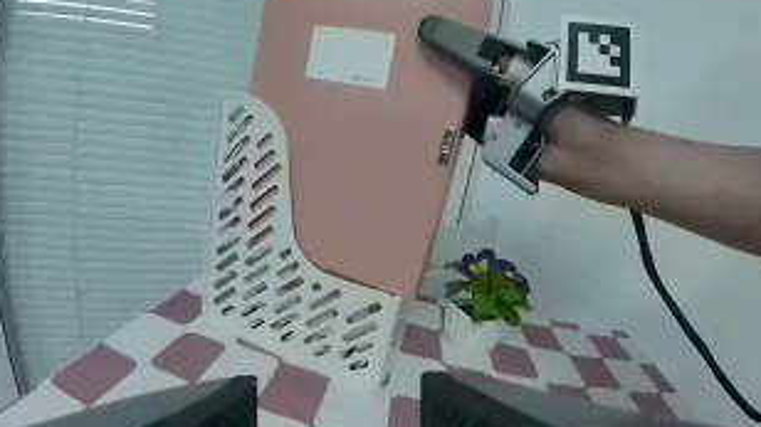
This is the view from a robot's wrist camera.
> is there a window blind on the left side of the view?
yes, there is
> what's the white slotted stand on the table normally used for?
holding files and papers upright
> Judging by the image, how wide do you think the small potted plant near (490, 290) is (cm)?
10.7 cm
> Which is the closer of the two, the file holder near (270, 260) or the folder near (371, 149)?
The folder
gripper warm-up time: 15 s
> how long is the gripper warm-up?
The gripper warm-up is 15 s.
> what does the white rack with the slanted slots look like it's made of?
It looks like it's made of white plastic.
